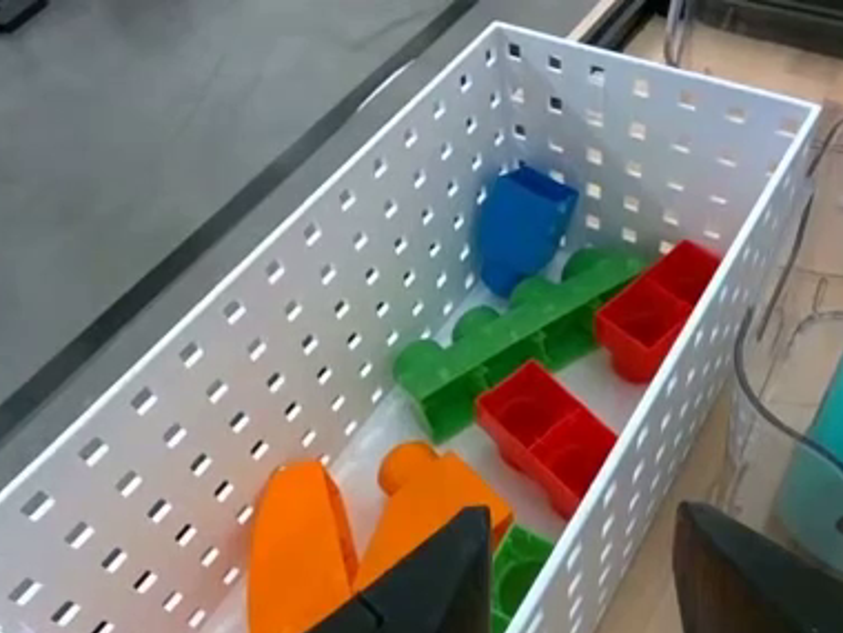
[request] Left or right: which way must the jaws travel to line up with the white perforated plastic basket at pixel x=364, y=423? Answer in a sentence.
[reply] Relative to my fingers, the white perforated plastic basket at pixel x=364, y=423 is on my left.
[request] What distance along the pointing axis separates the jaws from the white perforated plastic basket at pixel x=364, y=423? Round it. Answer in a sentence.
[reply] The axial distance from the jaws to the white perforated plastic basket at pixel x=364, y=423 is 21 centimeters.
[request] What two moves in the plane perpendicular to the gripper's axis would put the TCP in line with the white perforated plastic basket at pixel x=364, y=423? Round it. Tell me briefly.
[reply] It's 8 centimeters left and 6 centimeters down.
